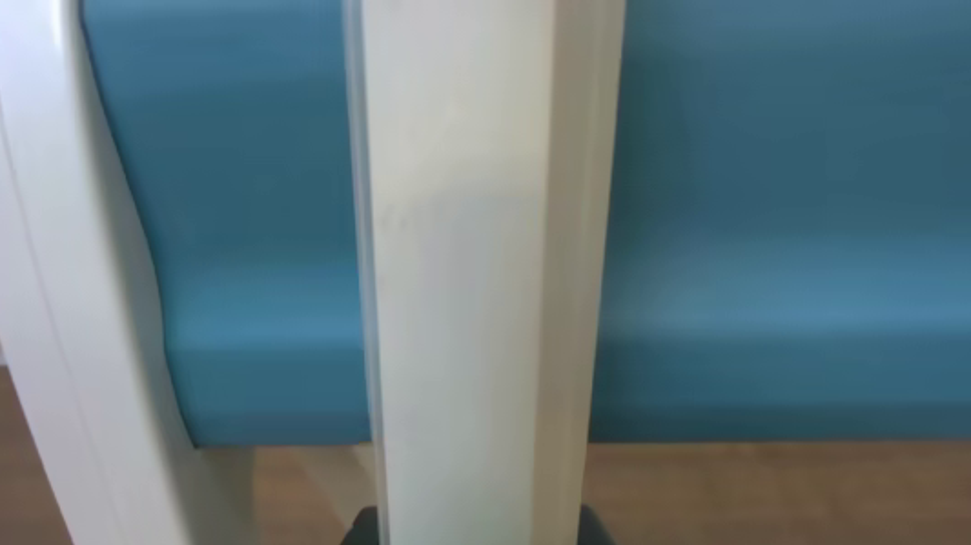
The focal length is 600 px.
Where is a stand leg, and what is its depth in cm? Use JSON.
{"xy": [40, 274], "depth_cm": 7.4}
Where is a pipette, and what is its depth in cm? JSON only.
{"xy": [476, 274], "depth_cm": 5.8}
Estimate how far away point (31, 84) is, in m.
0.067
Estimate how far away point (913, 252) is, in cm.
8.1
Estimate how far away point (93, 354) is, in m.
0.079
